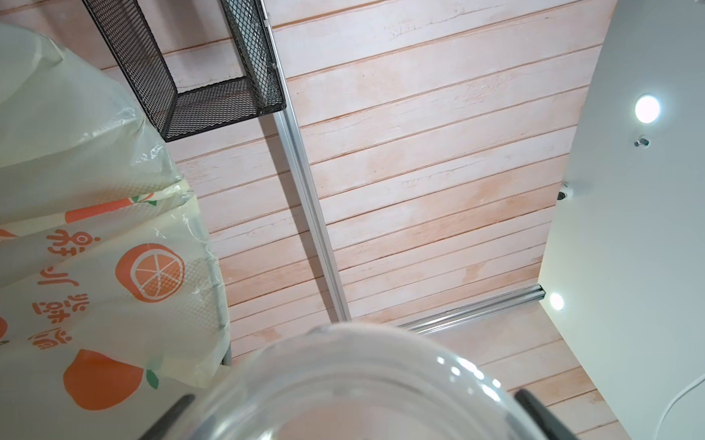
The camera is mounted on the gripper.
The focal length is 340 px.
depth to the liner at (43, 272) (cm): 26.7
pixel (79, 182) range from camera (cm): 24.4
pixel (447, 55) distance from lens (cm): 52.0
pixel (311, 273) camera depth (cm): 74.3
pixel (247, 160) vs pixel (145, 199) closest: pixel (145, 199)
